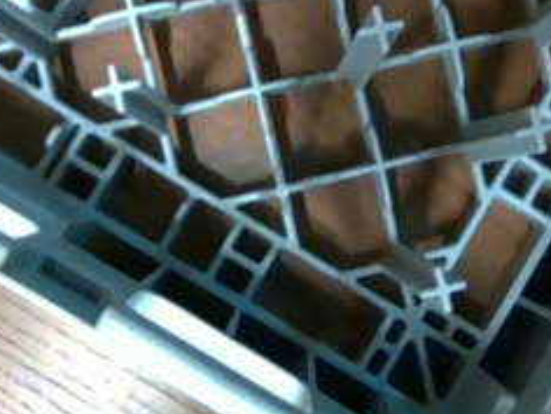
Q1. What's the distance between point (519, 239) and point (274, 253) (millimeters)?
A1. The distance is about 96 mm.

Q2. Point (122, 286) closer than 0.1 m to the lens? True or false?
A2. false

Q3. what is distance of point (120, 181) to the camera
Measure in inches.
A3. Looks like 11.6 in.

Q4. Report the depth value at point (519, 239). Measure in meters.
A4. Looks like 0.292 m.

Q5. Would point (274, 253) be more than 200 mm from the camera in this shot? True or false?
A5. true

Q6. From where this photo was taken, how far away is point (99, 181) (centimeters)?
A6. I'd say 28.9 cm.

